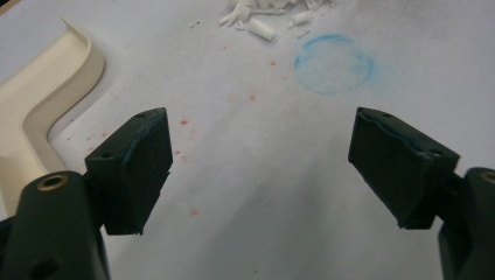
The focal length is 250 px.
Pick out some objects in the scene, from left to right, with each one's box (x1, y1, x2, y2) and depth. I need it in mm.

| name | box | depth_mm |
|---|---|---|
| cream plastic tray | [0, 20, 104, 216] | 211 |
| white plastic scrap | [235, 20, 246, 30] | 193 |
| white plastic scrap | [239, 7, 252, 23] | 197 |
| white plastic scrap | [248, 19, 276, 41] | 185 |
| white plastic scrap | [252, 8, 286, 15] | 191 |
| white plastic scrap | [288, 10, 314, 28] | 180 |

